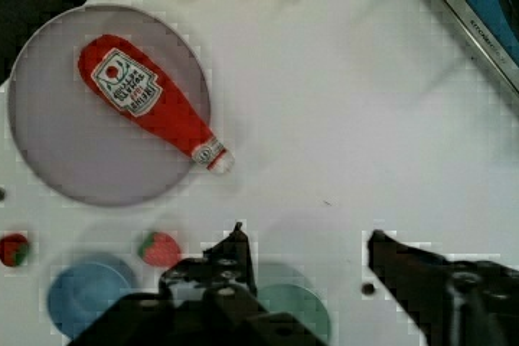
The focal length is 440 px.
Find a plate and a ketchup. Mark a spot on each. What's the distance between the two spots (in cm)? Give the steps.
Plate: pixel (64, 157), depth ≈ 54.4 cm
Ketchup: pixel (149, 97), depth ≈ 50.7 cm
Difference in the image plane ≈ 12.9 cm
Depth difference = 54.4 - 50.7 = 3.7 cm
Straight-line distance = sqrt(difference in the image plane^2 + depth difference^2) = sqrt(12.9^2 + 3.7^2) = 13.4 cm
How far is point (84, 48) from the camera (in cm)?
51.6
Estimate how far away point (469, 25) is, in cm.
54.2
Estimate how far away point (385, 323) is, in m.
0.550
